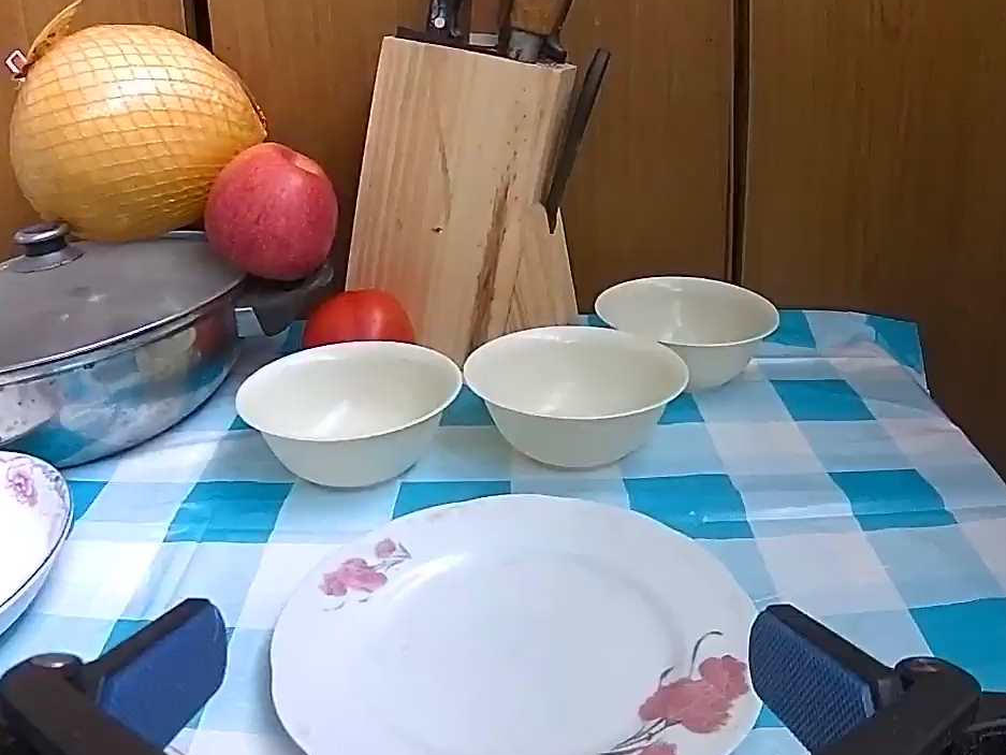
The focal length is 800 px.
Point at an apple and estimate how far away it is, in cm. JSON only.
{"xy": [268, 203], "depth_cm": 43.0}
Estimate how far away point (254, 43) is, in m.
0.500
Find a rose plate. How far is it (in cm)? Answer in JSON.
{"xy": [495, 664], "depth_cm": 27.9}
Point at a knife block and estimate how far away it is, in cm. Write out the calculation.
Position in the image: (454, 232)
Endpoints: (359, 190), (546, 216)
Apparent span = √((546 − 359)² + (216 − 190)²) = 189 px
Actual span ≈ 11.8 cm
Depth = focal length × actual span / apparent span = 800 × 11.8 / 189 = 49.9 cm
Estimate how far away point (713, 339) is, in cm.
51.5
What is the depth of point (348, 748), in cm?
23.6
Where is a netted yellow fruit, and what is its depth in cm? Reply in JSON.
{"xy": [126, 121], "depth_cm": 41.0}
